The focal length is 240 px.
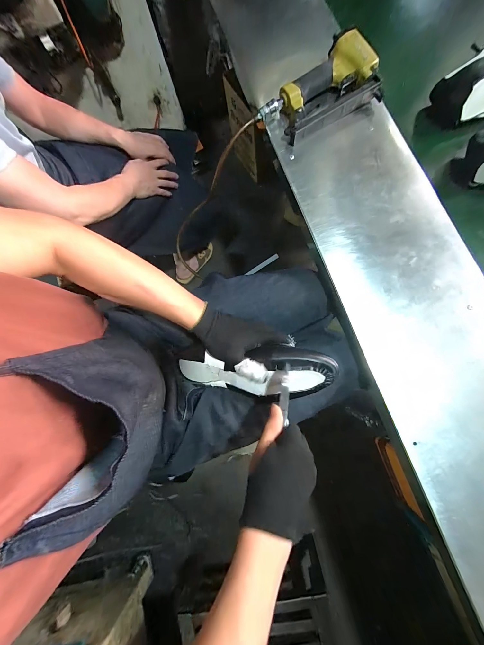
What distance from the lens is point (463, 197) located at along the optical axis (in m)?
0.433

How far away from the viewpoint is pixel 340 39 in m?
0.429

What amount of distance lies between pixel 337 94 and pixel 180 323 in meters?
0.531

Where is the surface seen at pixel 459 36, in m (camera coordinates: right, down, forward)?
(0.597, -0.788, 0.655)

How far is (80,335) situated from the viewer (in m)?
0.310

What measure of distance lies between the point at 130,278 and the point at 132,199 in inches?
19.45

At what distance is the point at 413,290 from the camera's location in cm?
38.8

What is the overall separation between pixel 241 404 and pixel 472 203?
0.547 metres

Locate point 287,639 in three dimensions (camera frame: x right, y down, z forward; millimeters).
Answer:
(136, 948, 712)

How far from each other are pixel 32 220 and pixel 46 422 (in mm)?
211

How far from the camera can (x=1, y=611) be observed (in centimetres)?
16.4

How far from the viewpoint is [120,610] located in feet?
2.530

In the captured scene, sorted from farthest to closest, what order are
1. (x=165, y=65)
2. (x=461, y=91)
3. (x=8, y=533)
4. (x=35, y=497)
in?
(x=165, y=65) > (x=461, y=91) > (x=35, y=497) > (x=8, y=533)

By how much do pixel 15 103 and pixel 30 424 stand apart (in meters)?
0.862

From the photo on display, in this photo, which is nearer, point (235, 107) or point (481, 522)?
point (481, 522)

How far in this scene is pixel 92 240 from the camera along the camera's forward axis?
11.67 inches

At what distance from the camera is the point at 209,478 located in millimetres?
1132

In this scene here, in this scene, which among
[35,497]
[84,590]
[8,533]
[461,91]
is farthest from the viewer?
[84,590]

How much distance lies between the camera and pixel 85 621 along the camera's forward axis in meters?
0.755

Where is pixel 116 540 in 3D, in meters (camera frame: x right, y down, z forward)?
(-0.522, 0.905, 0.990)

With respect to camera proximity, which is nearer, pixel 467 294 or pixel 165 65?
pixel 467 294

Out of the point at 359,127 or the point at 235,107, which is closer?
the point at 359,127

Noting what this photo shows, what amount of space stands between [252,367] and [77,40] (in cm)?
118.4
